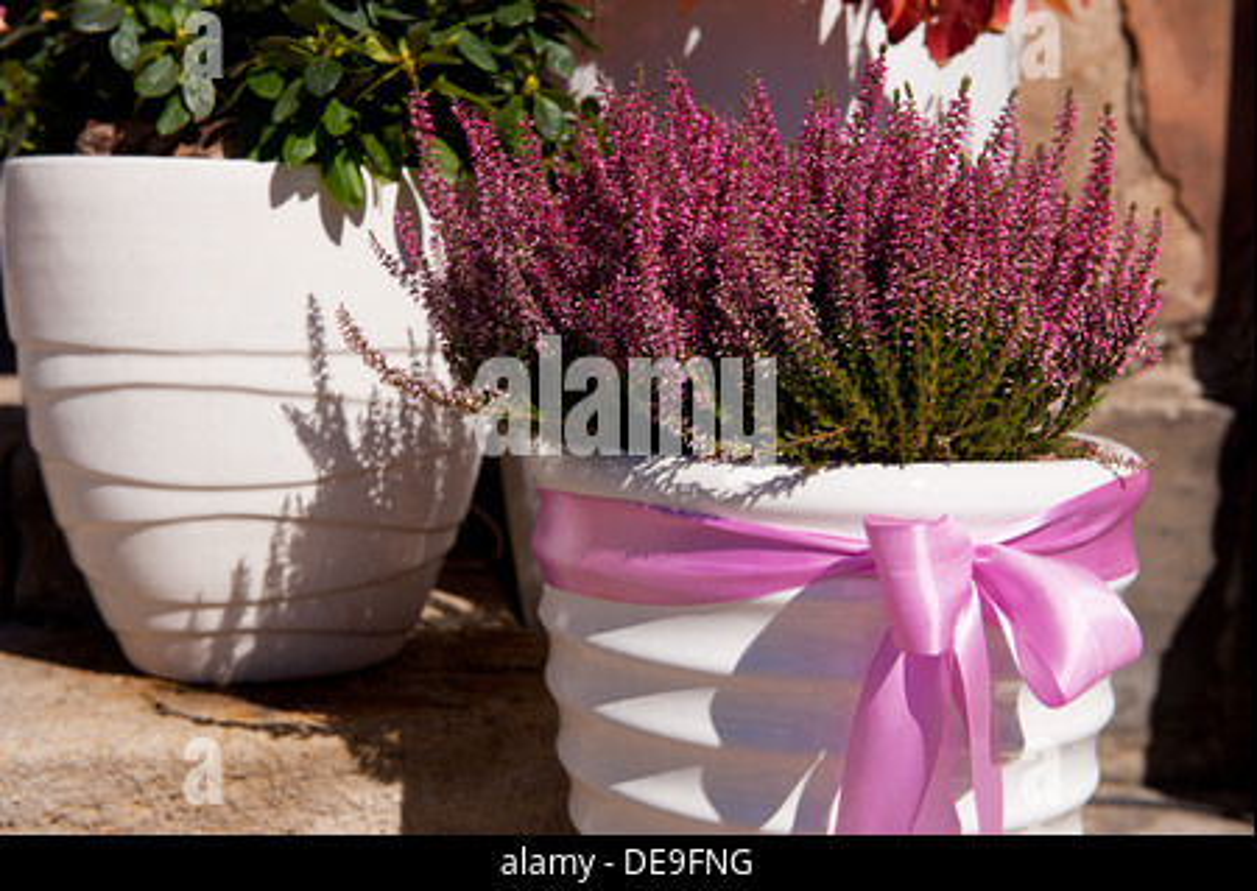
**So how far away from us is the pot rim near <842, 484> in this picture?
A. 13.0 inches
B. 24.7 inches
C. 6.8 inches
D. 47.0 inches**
B. 24.7 inches

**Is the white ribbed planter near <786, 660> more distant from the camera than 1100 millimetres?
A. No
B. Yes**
A. No

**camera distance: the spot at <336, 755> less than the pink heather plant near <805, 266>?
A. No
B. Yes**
A. No

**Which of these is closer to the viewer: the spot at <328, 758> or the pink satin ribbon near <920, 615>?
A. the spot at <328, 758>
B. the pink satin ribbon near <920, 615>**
B. the pink satin ribbon near <920, 615>

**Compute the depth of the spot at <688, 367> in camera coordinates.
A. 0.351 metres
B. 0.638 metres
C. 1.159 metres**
B. 0.638 metres

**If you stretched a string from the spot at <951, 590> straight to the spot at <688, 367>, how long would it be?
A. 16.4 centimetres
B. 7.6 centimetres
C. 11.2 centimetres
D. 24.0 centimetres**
C. 11.2 centimetres

